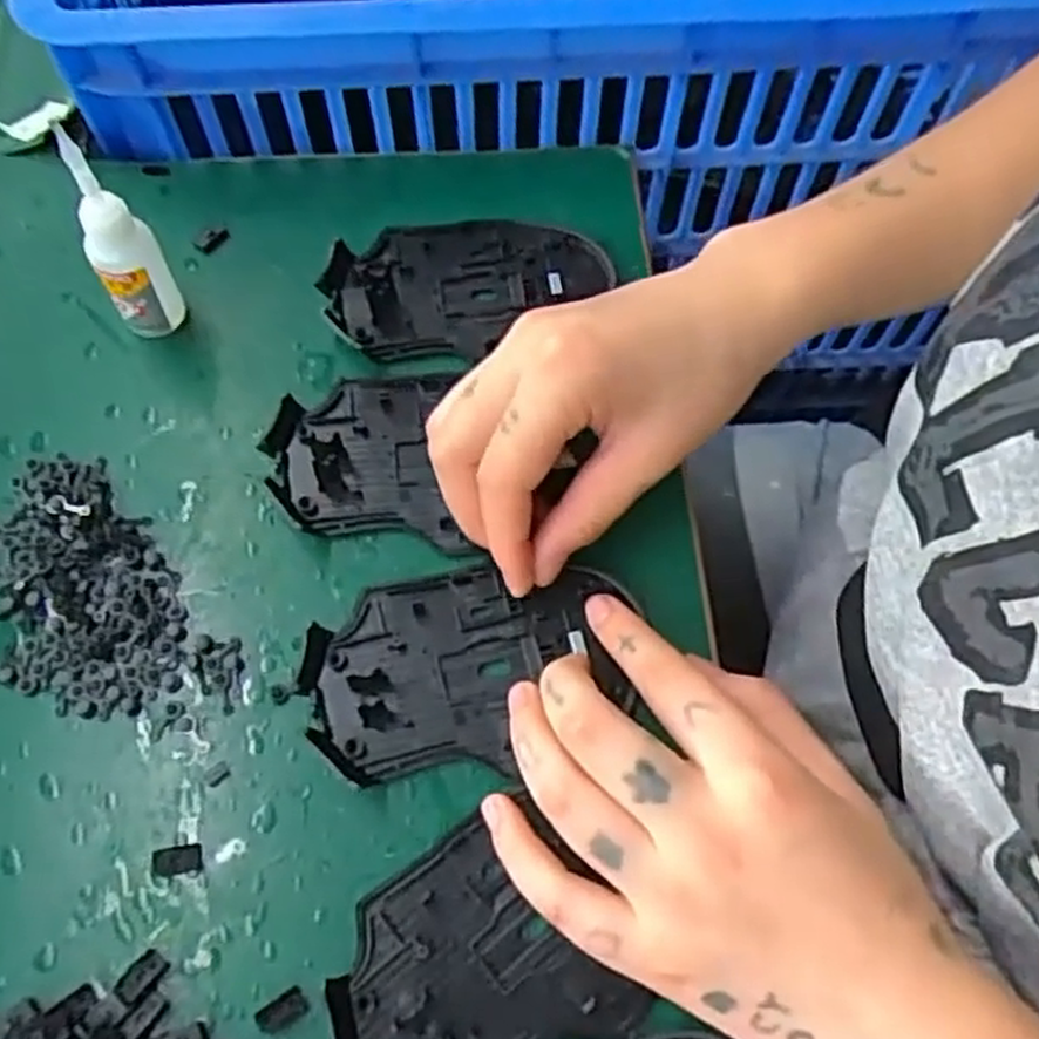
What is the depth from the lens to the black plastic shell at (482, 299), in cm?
38.6
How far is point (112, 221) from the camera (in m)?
0.327
